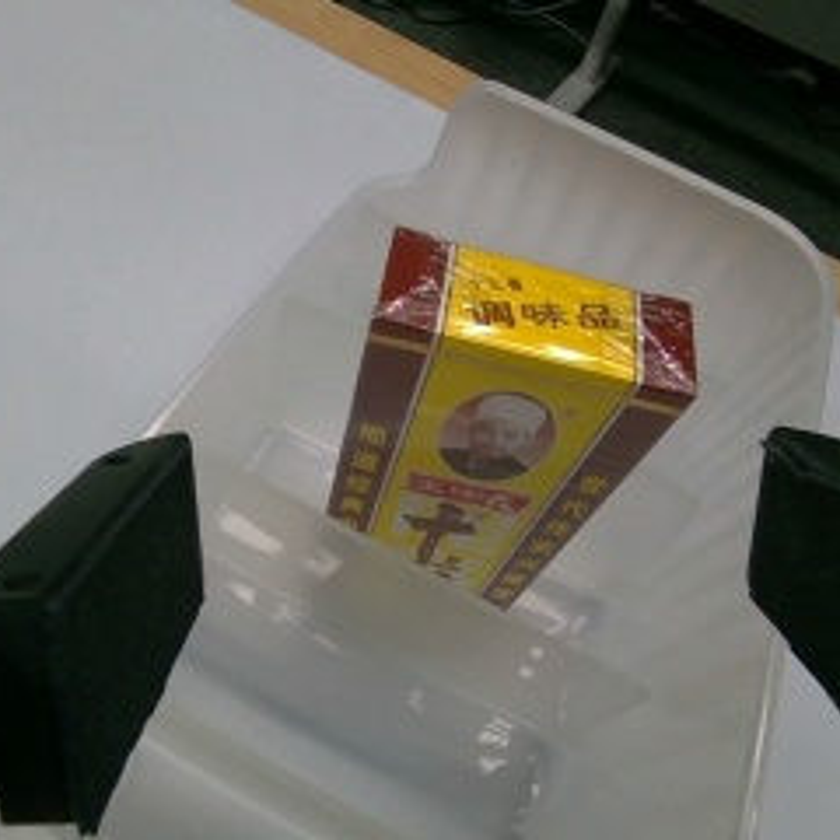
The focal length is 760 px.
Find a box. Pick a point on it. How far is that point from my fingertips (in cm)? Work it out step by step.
Where the fingertips would meet: pixel (471, 463), depth ≈ 11.2 cm
Box: pixel (530, 358), depth ≈ 13.2 cm
Forward = object depth − fingertip depth = 13.2 − 11.2 = 2.0 cm
Right of the fingertips ≈ 1.2 cm
Down from the fingertips ≈ -1.7 cm
Straight-line distance = √(forward² + right² + down²) = √(2.0² + 1.2² + (-1.7)²) = 2.9 cm
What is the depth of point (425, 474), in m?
0.168
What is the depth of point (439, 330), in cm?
13.0
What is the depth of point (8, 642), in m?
0.061
